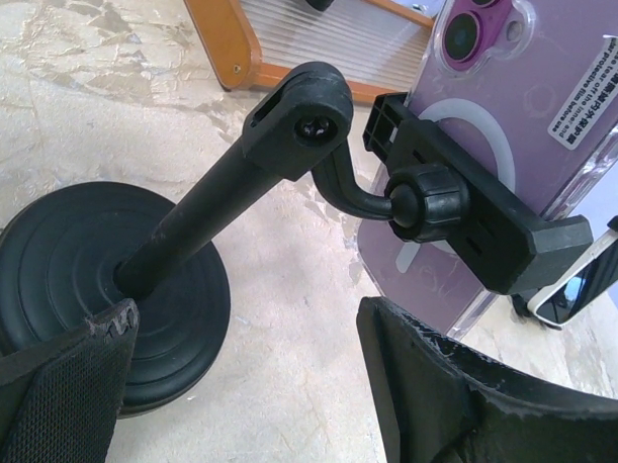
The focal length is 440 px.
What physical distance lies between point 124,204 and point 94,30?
0.446ft

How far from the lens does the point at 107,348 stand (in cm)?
11.6

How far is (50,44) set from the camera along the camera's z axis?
23.9 cm

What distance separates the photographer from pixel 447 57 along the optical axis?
0.506 feet

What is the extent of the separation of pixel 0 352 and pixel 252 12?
348mm

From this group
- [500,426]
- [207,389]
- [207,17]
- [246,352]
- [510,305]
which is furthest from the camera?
[510,305]

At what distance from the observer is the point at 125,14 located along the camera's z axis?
29.1cm

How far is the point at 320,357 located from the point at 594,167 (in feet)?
0.625

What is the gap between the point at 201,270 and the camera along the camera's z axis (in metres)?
0.222

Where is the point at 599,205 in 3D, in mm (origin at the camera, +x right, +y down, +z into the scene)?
(486, -43, 759)

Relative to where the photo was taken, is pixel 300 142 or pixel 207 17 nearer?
pixel 300 142

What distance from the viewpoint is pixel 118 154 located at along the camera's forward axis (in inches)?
9.37

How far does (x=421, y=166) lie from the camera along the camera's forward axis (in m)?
0.143

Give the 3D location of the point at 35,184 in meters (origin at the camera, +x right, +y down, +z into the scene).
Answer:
(-0.132, -0.023, 0.199)

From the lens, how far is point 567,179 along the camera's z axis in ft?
0.407

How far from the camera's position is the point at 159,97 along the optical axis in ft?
0.909

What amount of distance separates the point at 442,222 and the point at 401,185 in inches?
0.70

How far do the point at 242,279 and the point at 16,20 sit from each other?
0.194 m

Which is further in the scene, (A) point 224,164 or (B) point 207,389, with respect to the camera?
(B) point 207,389

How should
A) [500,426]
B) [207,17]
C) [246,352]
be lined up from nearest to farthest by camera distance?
1. [500,426]
2. [246,352]
3. [207,17]

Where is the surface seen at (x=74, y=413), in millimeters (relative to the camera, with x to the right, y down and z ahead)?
(-55, 43, 98)

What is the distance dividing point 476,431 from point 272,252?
0.213 meters
